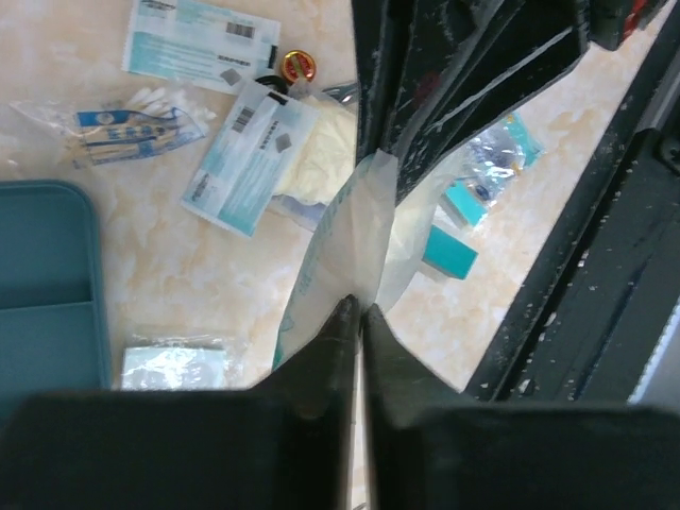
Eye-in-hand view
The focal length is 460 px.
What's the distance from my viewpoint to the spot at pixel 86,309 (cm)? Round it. 32 cm
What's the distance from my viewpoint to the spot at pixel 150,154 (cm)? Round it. 31 cm
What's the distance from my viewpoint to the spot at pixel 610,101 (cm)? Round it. 41 cm
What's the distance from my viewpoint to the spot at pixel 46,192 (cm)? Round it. 31 cm
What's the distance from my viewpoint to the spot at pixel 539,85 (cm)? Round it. 14 cm
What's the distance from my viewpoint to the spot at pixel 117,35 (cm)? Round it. 32 cm
